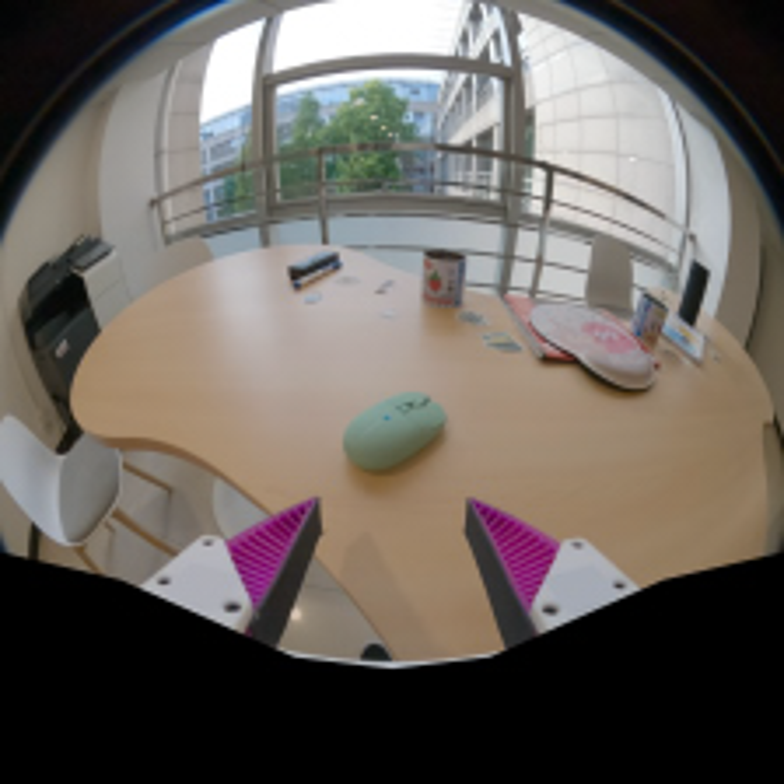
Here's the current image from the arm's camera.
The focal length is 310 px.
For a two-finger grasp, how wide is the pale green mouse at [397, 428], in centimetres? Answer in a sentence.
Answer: The breadth of the pale green mouse at [397, 428] is about 5.1 centimetres.
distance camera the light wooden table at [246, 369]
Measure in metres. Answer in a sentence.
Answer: In this image, the depth of the light wooden table at [246, 369] is roughly 0.367 metres.
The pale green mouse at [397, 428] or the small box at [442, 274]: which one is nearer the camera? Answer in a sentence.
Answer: Measured from the camera, the closer of the pale green mouse at [397, 428] and the small box at [442, 274] is the pale green mouse.
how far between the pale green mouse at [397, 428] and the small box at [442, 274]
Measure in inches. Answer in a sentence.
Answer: The actual distance between the pale green mouse at [397, 428] and the small box at [442, 274] is close to 11.8 inches.
